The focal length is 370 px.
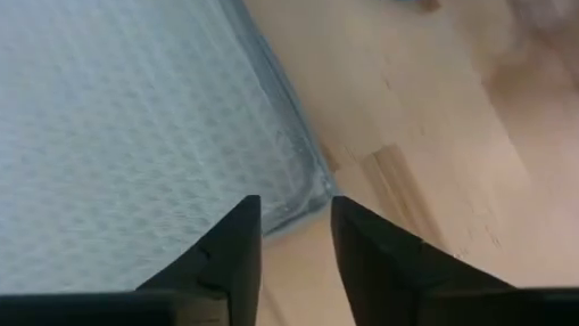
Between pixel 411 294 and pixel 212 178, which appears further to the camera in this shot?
pixel 212 178

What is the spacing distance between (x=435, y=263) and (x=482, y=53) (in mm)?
126

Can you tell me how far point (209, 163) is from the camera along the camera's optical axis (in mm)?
157

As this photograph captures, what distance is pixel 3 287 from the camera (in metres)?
0.153

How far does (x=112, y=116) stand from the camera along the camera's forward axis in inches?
6.14

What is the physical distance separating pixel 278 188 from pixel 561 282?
124 mm

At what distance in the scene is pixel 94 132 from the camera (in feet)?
0.510

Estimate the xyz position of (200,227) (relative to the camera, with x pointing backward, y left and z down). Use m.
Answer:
(-0.157, 0.038, 0.027)

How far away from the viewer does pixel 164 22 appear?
15.7cm

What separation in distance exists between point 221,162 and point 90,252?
68 mm

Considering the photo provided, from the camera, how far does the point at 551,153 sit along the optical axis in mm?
162

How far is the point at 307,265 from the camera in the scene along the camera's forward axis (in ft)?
0.517

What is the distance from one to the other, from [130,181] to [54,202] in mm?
34

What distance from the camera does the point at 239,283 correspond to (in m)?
0.065

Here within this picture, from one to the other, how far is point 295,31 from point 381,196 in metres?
0.080

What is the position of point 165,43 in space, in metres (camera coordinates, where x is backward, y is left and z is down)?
(-0.157, 0.054, -0.052)

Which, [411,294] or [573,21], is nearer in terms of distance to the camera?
[411,294]

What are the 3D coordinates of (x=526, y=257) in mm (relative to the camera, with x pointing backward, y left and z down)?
(-161, -99, 39)

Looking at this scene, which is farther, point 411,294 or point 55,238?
point 55,238

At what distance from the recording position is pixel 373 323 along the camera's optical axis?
8.0 centimetres

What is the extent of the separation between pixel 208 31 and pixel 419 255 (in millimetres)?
129
